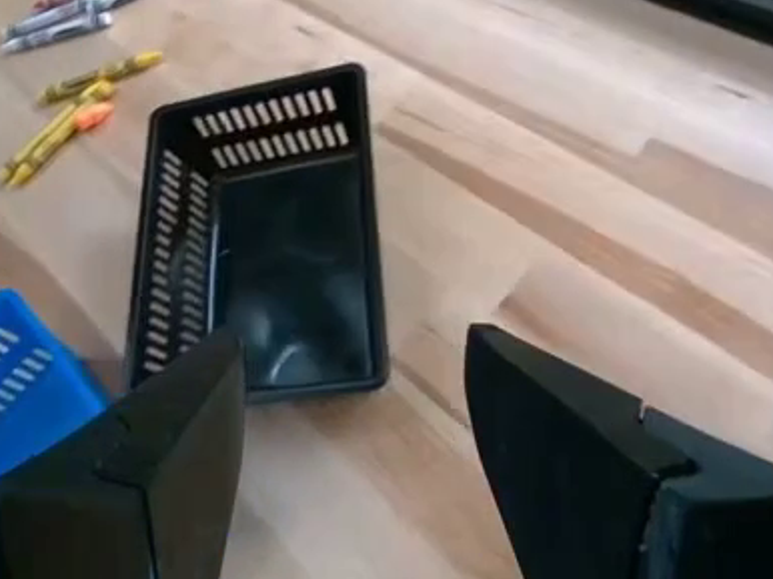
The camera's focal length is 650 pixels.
> Suppose the photo fades out column by column, beginning on the left. Is the black basket at (257,259) gone before the middle of the picture?
A: no
B: yes
B
> Is it true that the part of the blue basket at (3,393) is anywhere but the left half of the image?
A: no
B: yes
A
